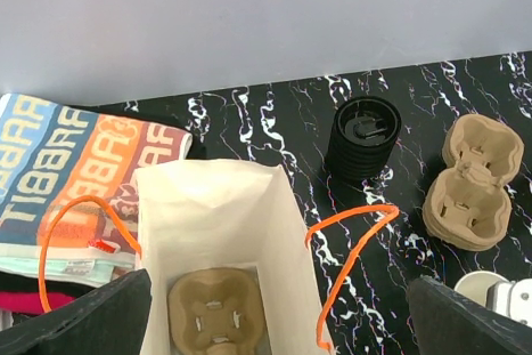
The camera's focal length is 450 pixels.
Measured across, the brown pulp cup carrier at (466,209) comes to 0.094 meters.
Measured from the camera, the brown pulp cup carrier at (466,209) is 0.631 meters away.
